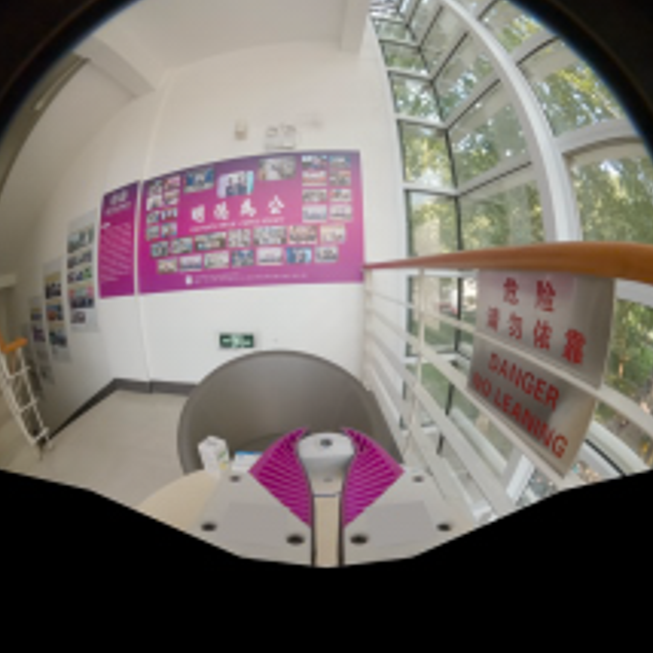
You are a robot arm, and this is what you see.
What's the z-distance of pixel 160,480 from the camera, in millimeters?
About 1218 mm
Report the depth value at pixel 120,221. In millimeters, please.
About 1956 mm
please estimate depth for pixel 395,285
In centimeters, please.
About 224.5 cm
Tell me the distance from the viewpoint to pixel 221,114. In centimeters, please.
About 182.3 cm
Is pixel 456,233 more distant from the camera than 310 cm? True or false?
False
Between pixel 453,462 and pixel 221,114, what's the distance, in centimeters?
About 434.2 cm
